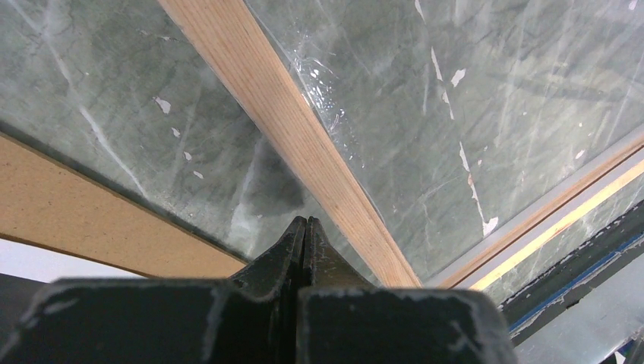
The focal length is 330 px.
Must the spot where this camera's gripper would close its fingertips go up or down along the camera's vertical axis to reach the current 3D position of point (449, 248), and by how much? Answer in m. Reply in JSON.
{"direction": "down", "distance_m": 0.028}

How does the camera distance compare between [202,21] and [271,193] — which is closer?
[202,21]

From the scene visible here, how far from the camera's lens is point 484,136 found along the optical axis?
0.183m

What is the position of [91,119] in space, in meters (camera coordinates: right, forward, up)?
(-0.076, 0.107, 0.021)

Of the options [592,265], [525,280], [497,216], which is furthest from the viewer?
[592,265]

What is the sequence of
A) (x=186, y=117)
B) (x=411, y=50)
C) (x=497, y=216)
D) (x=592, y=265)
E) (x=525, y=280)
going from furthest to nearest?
(x=592, y=265)
(x=525, y=280)
(x=497, y=216)
(x=411, y=50)
(x=186, y=117)

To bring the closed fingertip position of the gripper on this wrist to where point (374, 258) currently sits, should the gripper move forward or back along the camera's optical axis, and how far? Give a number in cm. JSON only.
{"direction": "forward", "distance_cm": 3.1}

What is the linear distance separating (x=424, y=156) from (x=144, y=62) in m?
0.134

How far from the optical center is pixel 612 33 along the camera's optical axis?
0.586ft

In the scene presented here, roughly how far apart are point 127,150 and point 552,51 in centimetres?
20.5

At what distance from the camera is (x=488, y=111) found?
0.173 m

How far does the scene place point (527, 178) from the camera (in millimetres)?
220

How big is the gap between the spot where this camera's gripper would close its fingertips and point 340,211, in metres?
0.017

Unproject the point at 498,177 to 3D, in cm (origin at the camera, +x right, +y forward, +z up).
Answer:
(11.3, 20.7, 0.4)

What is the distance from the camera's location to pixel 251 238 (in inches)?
6.24

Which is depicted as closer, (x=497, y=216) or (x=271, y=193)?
(x=271, y=193)

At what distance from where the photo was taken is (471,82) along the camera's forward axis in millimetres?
159

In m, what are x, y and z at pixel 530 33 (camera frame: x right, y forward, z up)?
(0.102, 0.157, 0.073)

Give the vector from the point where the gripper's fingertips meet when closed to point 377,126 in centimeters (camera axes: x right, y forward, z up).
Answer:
(3.2, 0.3, 4.4)

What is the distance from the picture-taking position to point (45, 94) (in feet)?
0.326

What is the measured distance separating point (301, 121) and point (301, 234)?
0.044 meters

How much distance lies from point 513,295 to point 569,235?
7.6 cm

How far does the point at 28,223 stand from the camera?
113mm

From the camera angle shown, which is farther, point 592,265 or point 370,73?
point 592,265

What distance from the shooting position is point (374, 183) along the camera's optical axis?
17.0 cm

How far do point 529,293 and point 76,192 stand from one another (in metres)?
0.381

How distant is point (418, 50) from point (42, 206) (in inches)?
6.10
